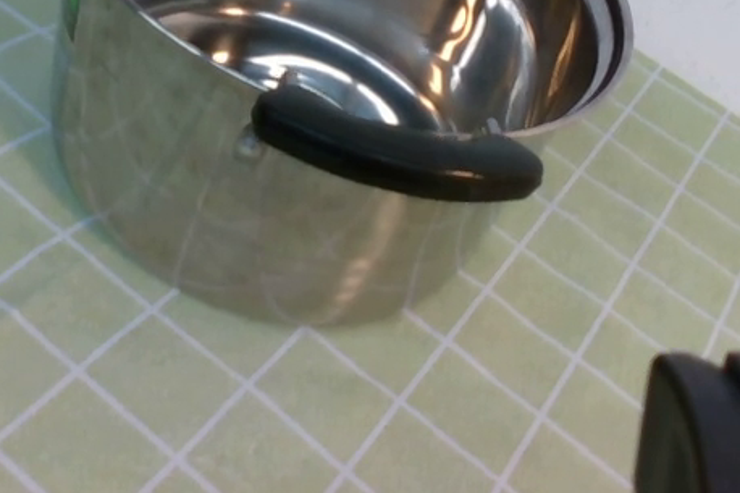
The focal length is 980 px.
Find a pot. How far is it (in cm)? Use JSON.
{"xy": [335, 26], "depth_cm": 52.9}
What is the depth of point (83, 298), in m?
0.380
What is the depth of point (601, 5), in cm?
40.5
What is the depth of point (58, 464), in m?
0.333
